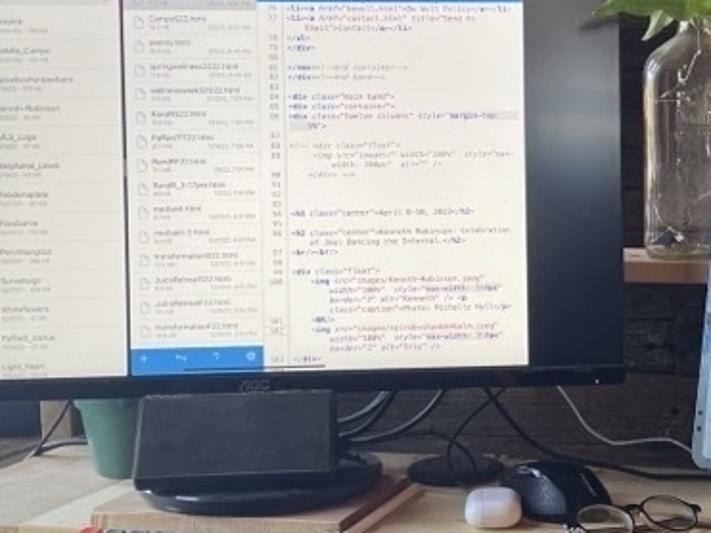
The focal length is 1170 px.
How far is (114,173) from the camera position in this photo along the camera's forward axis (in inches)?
39.5

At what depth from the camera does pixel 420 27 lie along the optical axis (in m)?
0.98

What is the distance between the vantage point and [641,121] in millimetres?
2009

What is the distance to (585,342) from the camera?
0.99 metres

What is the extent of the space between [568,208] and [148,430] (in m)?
0.40

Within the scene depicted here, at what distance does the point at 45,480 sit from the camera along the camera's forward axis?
117cm

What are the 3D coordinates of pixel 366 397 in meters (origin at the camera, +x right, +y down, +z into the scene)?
(0.01, 0.15, 1.32)

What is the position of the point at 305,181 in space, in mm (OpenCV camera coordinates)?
(-40, -71, 996)

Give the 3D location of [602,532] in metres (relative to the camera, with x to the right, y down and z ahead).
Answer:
(0.20, 0.21, 0.92)

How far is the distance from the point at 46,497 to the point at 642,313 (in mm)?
594

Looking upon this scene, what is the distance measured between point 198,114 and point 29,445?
594 millimetres

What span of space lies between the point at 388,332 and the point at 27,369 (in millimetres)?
296

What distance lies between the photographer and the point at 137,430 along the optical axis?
1.10m

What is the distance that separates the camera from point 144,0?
994 mm

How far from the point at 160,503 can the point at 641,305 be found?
1.66 feet

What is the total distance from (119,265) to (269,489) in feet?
0.74

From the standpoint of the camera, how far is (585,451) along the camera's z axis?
1.21 meters

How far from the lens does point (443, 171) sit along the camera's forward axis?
0.99m
